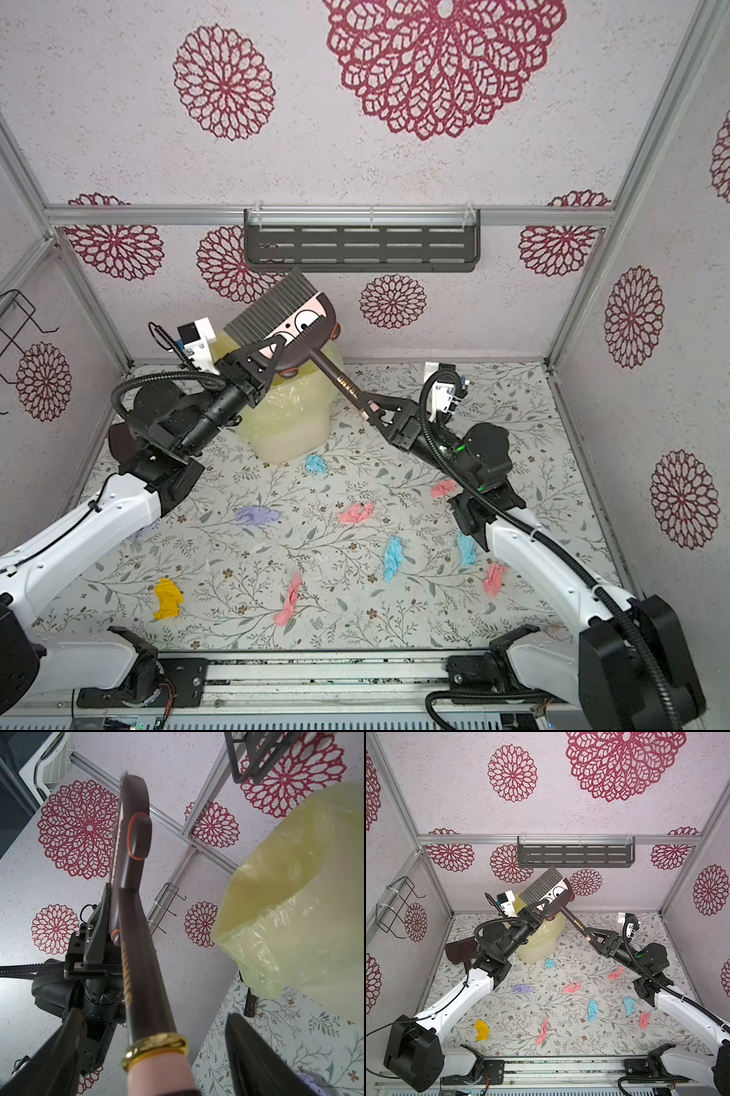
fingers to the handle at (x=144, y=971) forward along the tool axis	0.018 m
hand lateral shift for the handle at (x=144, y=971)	Left by 0.005 m
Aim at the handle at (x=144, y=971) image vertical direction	Up
